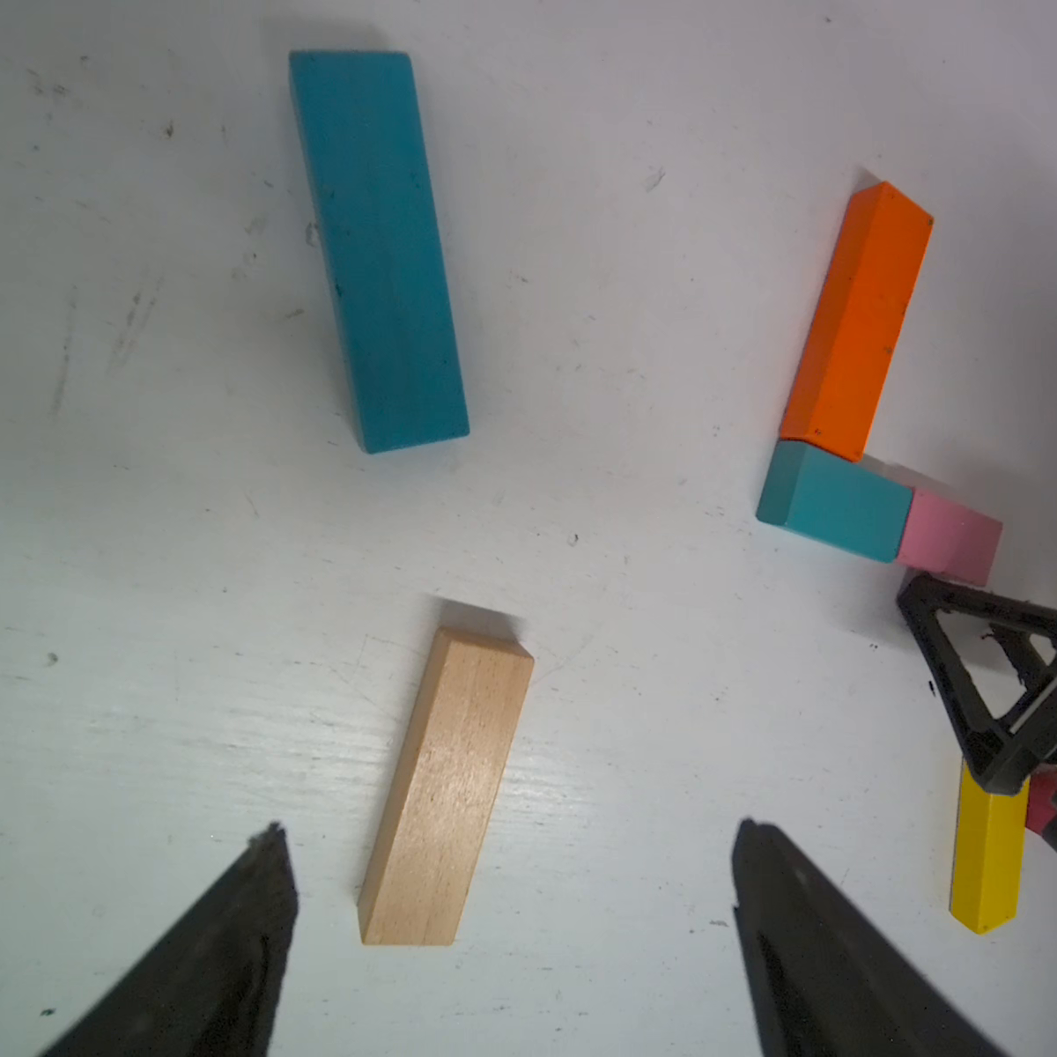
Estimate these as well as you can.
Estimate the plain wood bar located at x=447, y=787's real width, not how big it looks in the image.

My estimate is 3.2 cm.

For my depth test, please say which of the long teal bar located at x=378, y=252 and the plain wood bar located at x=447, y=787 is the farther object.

The plain wood bar.

